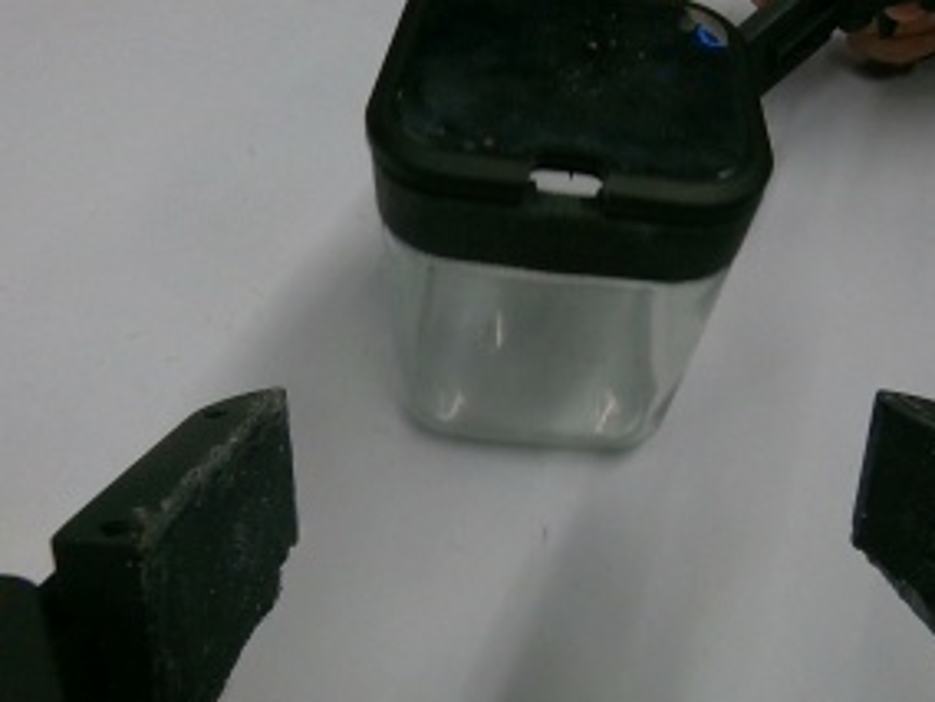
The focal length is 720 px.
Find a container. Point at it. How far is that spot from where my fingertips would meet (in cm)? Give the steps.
Where the fingertips would meet: at (574, 429), depth ≈ 11.4 cm
Container: at (567, 143), depth ≈ 12.4 cm
Ahead = object depth − fingertip depth = 12.4 − 11.4 = 1.0 cm
Right of the fingertips ≈ 0.0 cm
Down from the fingertips ≈ -4.9 cm
Straight-line distance = √(ahead² + right² + down²) = √(1.0² + 0.0² + (-4.9)²) = 5.0 cm
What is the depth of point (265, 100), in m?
0.27
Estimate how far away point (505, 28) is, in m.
0.14
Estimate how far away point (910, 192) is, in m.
0.27
